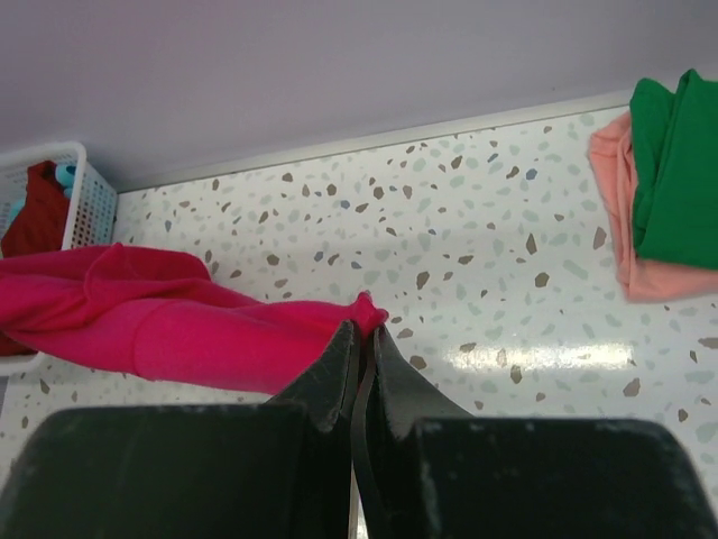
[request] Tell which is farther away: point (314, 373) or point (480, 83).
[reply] point (480, 83)
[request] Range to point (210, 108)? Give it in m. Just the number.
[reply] 0.594
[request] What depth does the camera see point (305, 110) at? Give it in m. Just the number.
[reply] 0.599
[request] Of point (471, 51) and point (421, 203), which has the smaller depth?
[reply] point (471, 51)
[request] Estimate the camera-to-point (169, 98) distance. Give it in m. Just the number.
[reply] 0.575
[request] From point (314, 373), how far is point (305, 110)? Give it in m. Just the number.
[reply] 0.564
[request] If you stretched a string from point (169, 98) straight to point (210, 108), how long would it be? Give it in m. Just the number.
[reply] 0.051
